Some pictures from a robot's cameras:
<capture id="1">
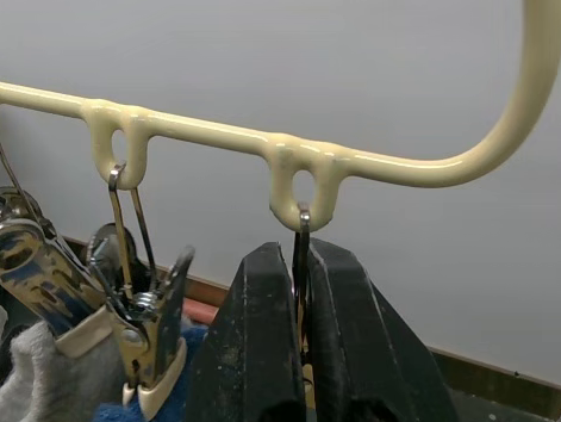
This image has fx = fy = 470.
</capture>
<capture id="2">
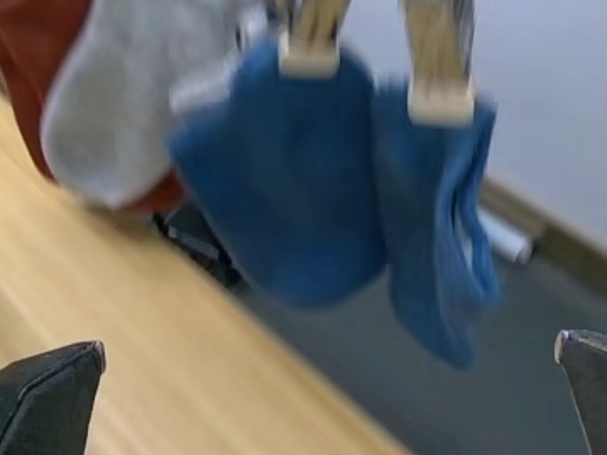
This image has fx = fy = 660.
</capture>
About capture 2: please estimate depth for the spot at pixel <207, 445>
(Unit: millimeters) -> 362 mm.
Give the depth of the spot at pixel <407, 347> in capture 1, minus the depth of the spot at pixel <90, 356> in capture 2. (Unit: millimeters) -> -30 mm.
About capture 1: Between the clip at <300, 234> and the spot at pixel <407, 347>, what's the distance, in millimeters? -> 32 mm.
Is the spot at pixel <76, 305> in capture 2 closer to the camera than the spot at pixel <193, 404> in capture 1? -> No.
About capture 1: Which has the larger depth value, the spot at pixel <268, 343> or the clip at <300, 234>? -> The clip at <300, 234>.
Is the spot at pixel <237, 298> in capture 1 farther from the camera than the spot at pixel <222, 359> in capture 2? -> No.
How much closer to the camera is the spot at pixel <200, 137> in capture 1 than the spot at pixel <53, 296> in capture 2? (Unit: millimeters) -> 321 mm.
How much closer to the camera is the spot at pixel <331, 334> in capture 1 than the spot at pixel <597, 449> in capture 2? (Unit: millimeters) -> 23 mm.
